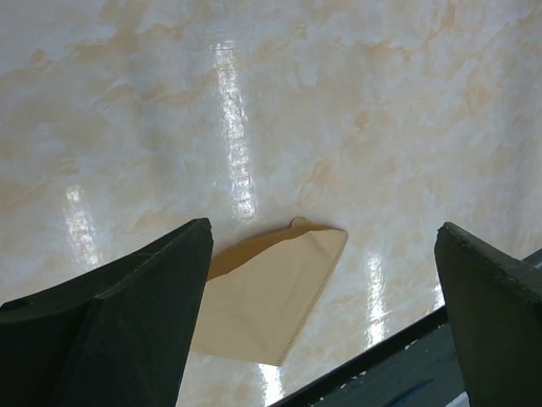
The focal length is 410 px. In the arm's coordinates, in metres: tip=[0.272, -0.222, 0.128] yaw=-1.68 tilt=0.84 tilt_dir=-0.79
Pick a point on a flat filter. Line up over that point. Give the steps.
Flat filter: at (265, 295)
Where the gripper would land: (210, 173)
Gap right in the picture ≈ 0.029 m
Gap up in the picture ≈ -0.086 m
Picture right, in the arm's axes = (cos(yaw), sin(yaw)) = (cos(-1.68), sin(-1.68)) = (-0.109, -0.994)
Picture up, in the arm's axes = (-sin(yaw), cos(yaw)) = (0.994, -0.109)
Move = gap right × picture right + gap up × picture up = 0.029 × (-0.109, -0.994) + (-0.086) × (0.994, -0.109) = (-0.089, -0.019) m
New position = tip + move = (0.272, -0.222) + (-0.089, -0.019) = (0.183, -0.241) m
Length of the move = √((-0.089)² + (-0.019)²) = 0.091 m
Already lined up (within 0.02 m)? 0.091 ≥ 0.02, so no
